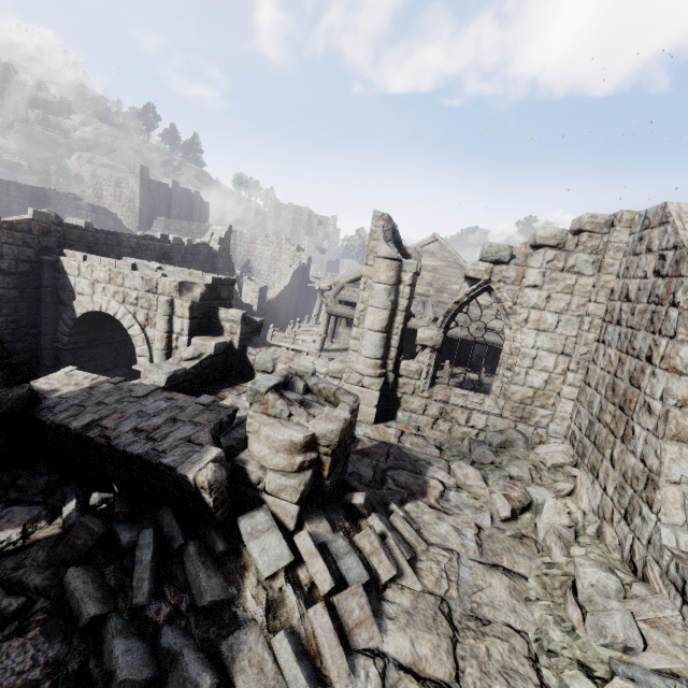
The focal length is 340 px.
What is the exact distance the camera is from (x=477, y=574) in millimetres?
4848

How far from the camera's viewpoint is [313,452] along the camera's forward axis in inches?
178

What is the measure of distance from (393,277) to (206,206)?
57.2m

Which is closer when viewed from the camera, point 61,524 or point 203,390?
point 61,524

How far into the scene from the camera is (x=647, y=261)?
253 inches

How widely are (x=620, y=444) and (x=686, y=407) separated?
3.93 feet

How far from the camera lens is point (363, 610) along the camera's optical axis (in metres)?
3.83

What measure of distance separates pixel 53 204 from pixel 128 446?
113 feet

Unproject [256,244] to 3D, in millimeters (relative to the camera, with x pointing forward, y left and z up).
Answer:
(34969, 8906, 10108)

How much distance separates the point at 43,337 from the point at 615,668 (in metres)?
15.0

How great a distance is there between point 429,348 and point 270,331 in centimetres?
919

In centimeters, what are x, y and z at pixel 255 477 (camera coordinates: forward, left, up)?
(430, 111, -167)

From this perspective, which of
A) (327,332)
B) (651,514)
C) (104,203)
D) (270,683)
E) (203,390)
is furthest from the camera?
(104,203)

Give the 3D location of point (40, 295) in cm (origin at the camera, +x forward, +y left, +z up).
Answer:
(1101, 972, 157)

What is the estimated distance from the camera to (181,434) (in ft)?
14.7

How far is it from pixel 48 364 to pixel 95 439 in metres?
9.23

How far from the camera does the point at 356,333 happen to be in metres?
9.34

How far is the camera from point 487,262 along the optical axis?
27.6 ft

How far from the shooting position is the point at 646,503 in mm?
4992

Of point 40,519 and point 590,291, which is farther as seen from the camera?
point 590,291

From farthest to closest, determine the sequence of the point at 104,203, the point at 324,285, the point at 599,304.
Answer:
the point at 104,203
the point at 324,285
the point at 599,304

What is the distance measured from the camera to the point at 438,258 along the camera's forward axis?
1678cm

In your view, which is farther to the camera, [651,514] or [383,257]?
[383,257]
